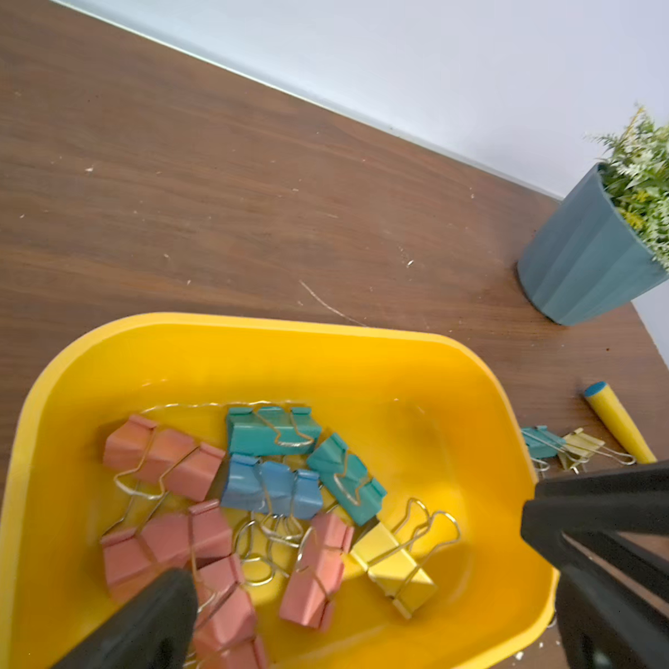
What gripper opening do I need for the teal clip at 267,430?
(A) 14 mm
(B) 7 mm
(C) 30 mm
(C) 30 mm
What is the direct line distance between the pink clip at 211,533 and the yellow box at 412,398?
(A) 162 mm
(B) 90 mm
(A) 162 mm
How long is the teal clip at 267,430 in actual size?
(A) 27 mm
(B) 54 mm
(B) 54 mm
